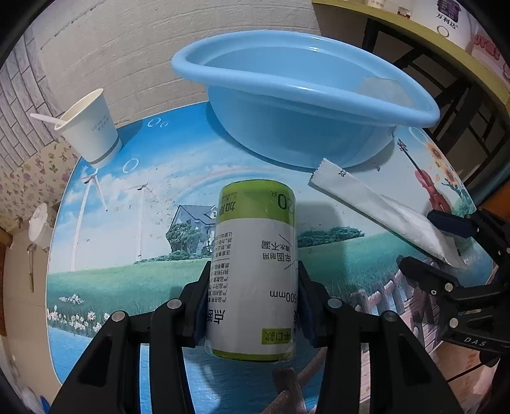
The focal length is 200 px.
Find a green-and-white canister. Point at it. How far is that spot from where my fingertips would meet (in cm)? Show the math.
Where the fingertips would meet: at (254, 267), depth ≈ 13.1 cm
Green-and-white canister: at (252, 311), depth ≈ 7.3 cm
Forward = object depth − fingertip depth = 7.3 − 13.1 = -5.8 cm
Right of the fingertips ≈ -0.1 cm
Down from the fingertips ≈ 0.4 cm
Total distance = √(forward² + right² + down²) = √((-5.8)² + (-0.1)² + 0.4²) = 5.8 cm
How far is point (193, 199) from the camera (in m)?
0.156
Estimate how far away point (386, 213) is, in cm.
12.7
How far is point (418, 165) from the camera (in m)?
0.185
